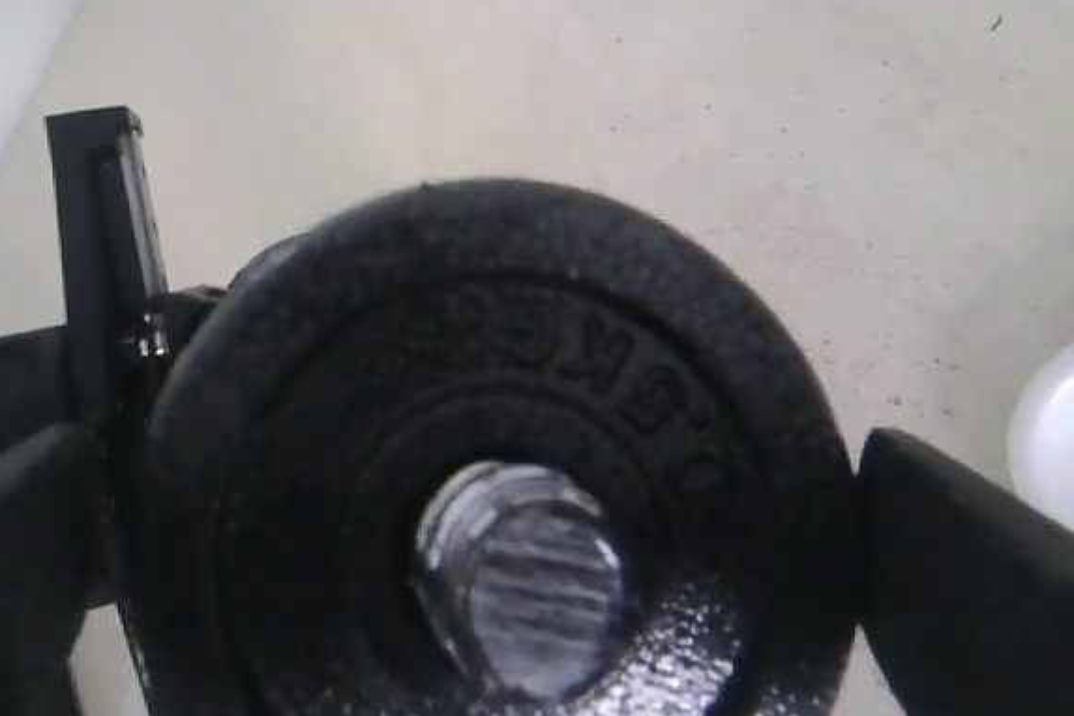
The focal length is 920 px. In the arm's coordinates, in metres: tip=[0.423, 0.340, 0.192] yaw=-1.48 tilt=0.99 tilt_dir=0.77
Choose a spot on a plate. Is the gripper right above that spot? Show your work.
Plate: pixel (495, 338)
Where the gripper would land: (467, 488)
Gap right in the image ≈ 0.016 m
Gap up in the image ≈ 0.015 m
Image right, in the arm's axes = (cos(yaw), sin(yaw)) = (cos(-1.48), sin(-1.48)) = (0.091, -0.996)
Image up, in the arm's axes = (-sin(yaw), cos(yaw)) = (0.996, 0.091)
Move = gap right × image right + gap up × image up = 0.016 × (0.091, -0.996) + 0.015 × (0.996, 0.091) = (0.016, -0.015) m
New position = tip + move = (0.423, 0.340) + (0.016, -0.015) = (0.439, 0.325) m
Distance to move = √(0.016² + (-0.015)²) = 0.022 m
Lined up (within 0.02 m)? 0.022 ≥ 0.02, so no
